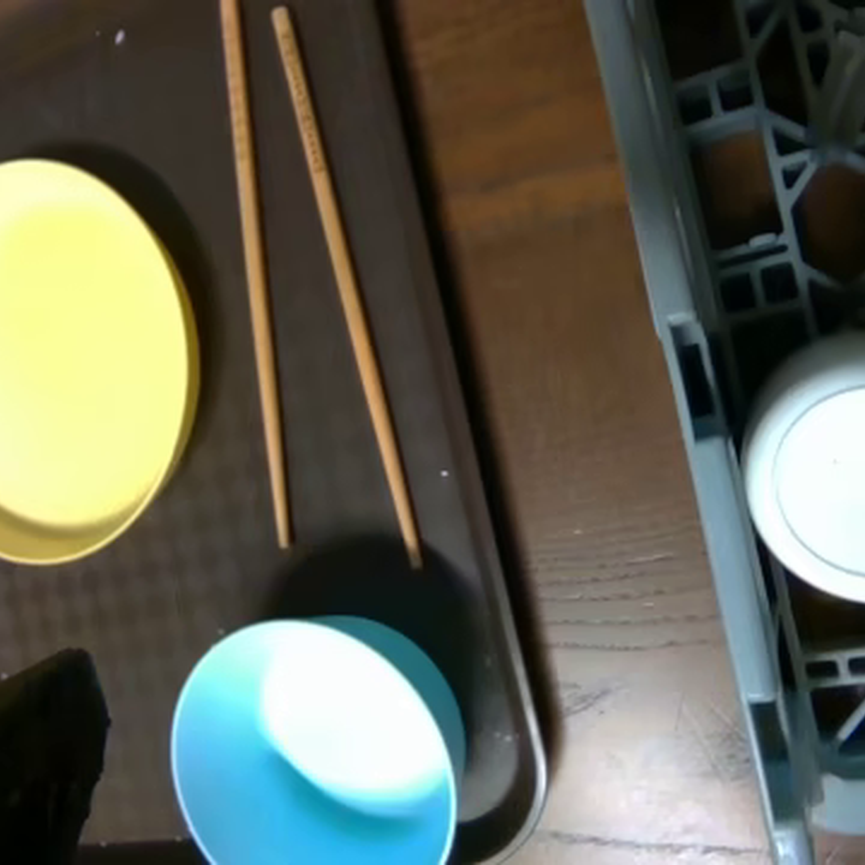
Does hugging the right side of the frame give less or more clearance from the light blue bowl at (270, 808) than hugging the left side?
more

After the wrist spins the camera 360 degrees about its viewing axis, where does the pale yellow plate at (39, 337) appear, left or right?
left

